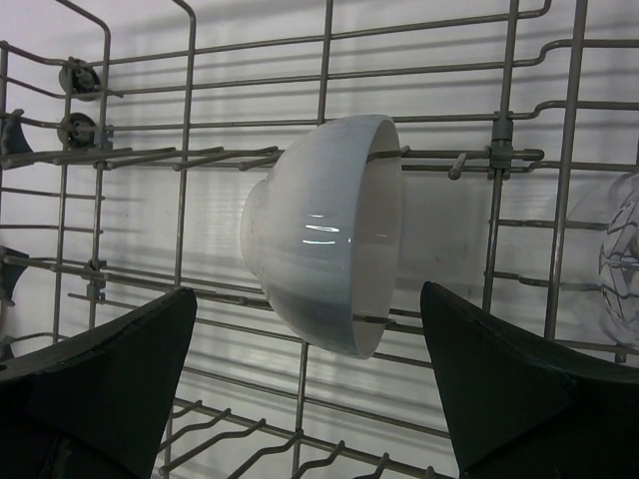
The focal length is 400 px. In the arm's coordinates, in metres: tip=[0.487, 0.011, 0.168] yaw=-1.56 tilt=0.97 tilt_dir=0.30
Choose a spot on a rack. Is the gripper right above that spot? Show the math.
Rack: pixel (250, 160)
Where the gripper would land: (312, 292)
Error right in the picture: about -0.104 m
Error up in the picture: about 0.089 m
Picture right, in the arm's axes = (cos(yaw), sin(yaw)) = (cos(-1.56), sin(-1.56)) = (0.011, -1.000)
Picture up, in the arm's axes = (-sin(yaw), cos(yaw)) = (1.000, 0.011)
Move = error right * picture right + error up * picture up = -0.104 * (0.011, -1.000) + 0.089 * (1.000, 0.011) = (0.088, 0.105) m
Goal = tip + move = (0.487, 0.011) + (0.088, 0.105) = (0.575, 0.116) m
Distance to move = sqrt(0.088^2 + 0.105^2) = 0.137 m
Lined up (within 0.02 m)? 0.137 >= 0.02, so no
